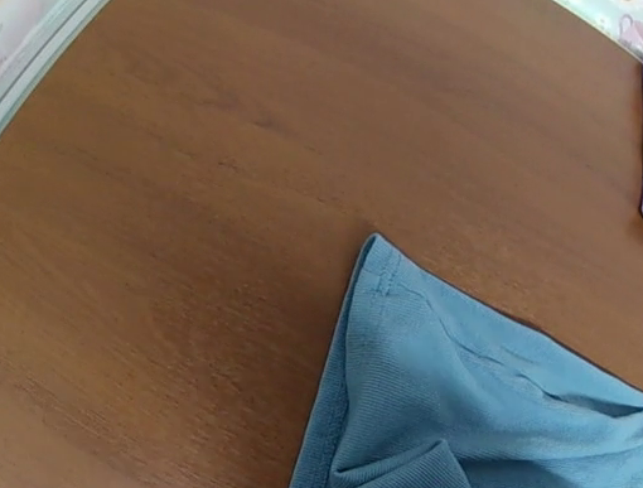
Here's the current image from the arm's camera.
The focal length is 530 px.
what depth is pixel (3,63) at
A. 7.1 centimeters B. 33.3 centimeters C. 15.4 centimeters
B
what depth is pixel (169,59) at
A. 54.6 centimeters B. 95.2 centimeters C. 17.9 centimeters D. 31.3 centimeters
D
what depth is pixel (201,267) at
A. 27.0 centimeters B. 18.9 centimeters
A
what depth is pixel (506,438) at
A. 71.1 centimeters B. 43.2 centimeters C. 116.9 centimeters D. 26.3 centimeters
D
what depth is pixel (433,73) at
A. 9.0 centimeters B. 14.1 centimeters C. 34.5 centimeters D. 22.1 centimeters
C
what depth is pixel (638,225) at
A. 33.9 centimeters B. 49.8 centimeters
A
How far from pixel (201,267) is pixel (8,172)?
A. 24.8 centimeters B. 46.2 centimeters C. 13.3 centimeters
C
